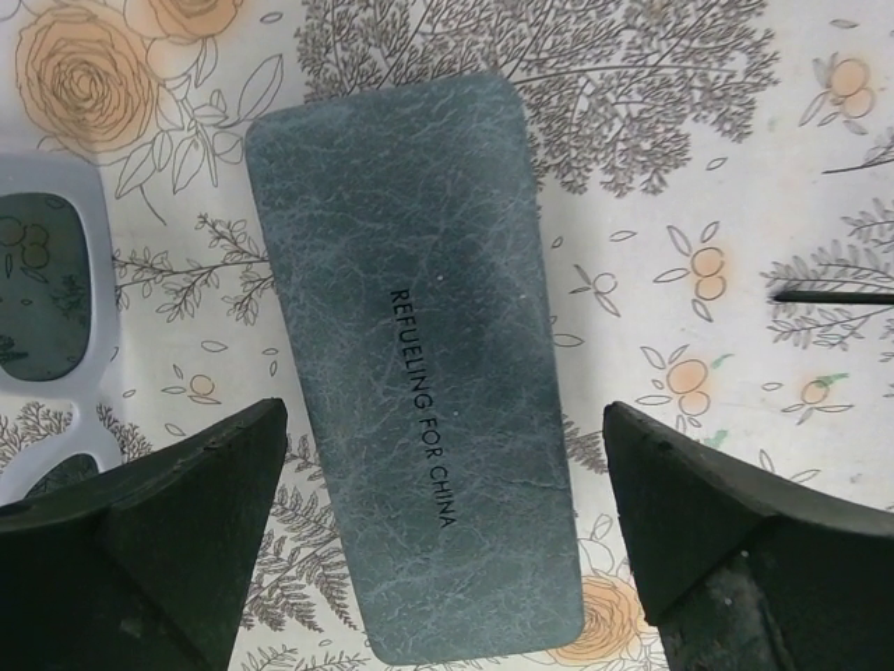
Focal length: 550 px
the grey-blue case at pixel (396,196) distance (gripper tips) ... 0.059 meters
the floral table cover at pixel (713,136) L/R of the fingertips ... Right
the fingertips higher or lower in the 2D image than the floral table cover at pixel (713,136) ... Lower
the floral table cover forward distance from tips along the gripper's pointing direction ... 0.063 meters
